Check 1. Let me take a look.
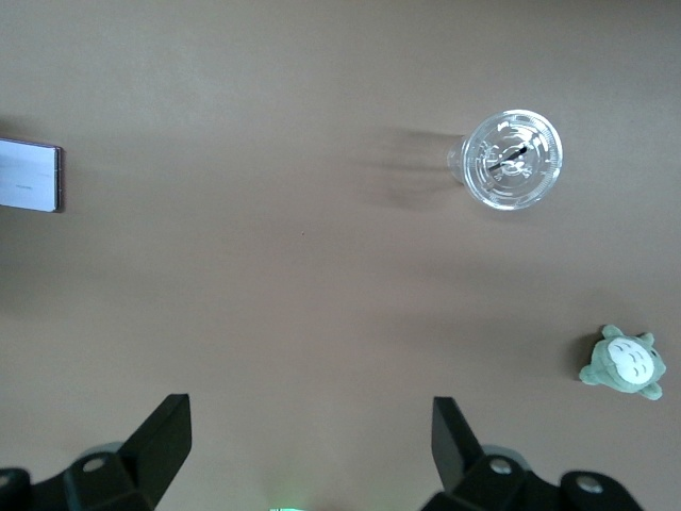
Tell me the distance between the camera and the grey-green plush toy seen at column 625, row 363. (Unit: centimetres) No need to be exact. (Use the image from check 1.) 55
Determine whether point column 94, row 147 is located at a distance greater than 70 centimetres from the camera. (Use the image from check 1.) no
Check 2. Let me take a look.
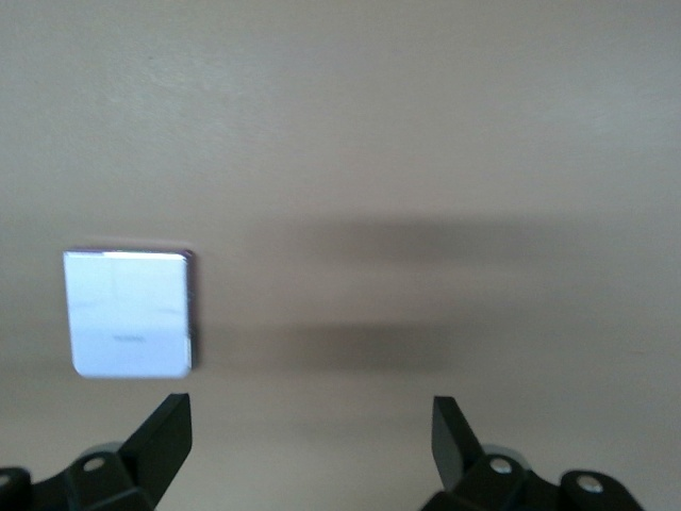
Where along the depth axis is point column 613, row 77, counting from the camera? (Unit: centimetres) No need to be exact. 27
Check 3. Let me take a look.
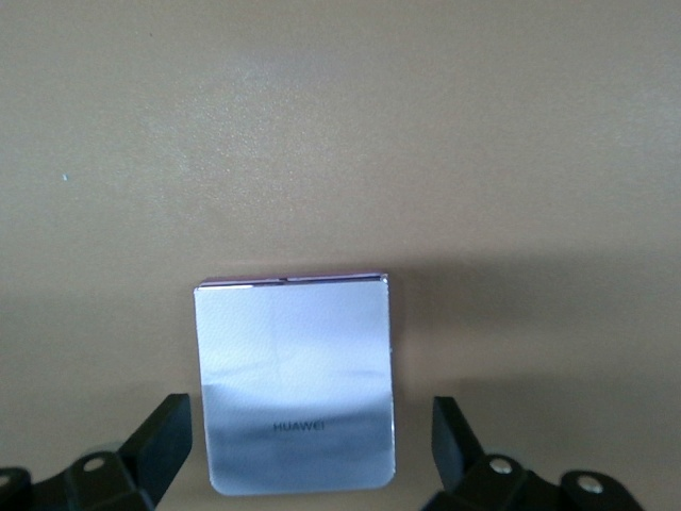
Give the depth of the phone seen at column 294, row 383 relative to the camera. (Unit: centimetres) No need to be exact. 16
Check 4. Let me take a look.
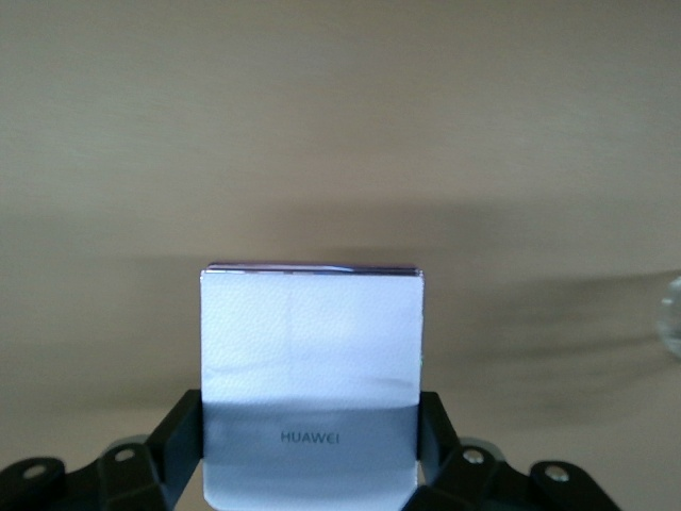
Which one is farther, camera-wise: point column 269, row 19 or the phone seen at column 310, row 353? point column 269, row 19
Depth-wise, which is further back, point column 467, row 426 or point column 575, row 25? point column 467, row 426
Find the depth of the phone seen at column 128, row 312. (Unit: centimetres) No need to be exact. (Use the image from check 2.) 27
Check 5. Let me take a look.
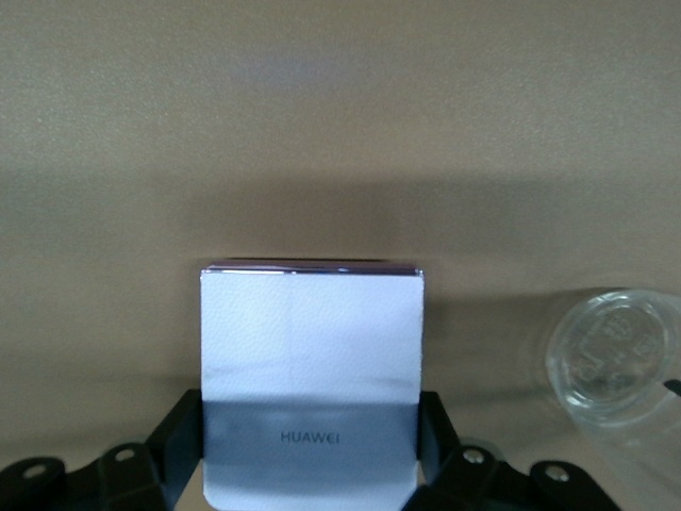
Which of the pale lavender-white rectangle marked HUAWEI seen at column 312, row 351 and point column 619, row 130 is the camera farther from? point column 619, row 130
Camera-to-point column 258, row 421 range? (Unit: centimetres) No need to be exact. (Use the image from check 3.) 16
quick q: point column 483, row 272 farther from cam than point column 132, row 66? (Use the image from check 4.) yes
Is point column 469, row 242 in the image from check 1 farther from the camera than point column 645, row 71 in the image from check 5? yes
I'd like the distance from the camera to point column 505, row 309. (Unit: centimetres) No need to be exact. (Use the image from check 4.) 26
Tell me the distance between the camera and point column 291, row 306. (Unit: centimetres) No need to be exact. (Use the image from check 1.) 59
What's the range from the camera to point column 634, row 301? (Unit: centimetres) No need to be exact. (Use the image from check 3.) 17
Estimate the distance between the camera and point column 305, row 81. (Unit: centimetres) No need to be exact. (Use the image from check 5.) 14
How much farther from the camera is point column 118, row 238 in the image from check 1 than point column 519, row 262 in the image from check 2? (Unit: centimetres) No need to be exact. 28
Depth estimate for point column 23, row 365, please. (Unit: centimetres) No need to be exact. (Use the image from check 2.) 29
